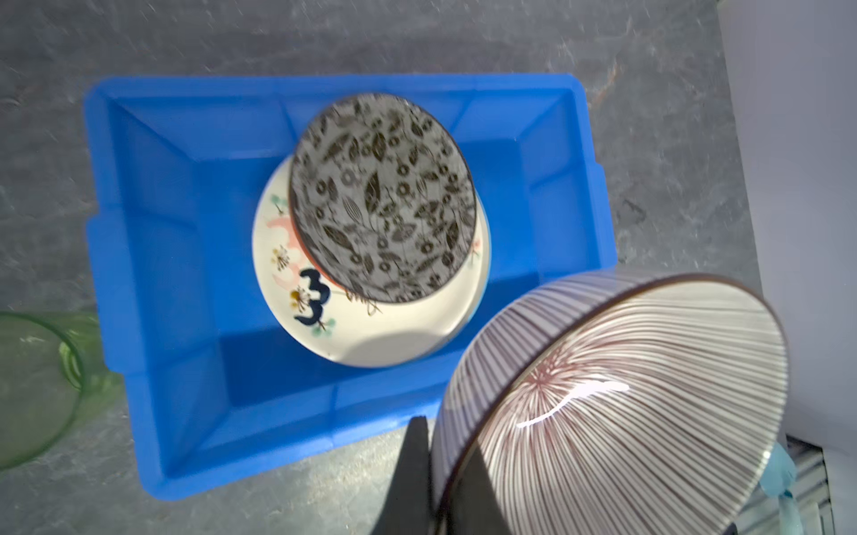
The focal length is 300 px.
Measured from the camera, the smaller patterned bowl at pixel 614,398 is 136mm away.
In the depth comparison of the leaf-patterned bowl at pixel 382,195 and the blue plastic bin at pixel 239,404, the closer one is the leaf-patterned bowl.
The maximum extent of the blue plastic bin at pixel 239,404 is roughly 376mm.
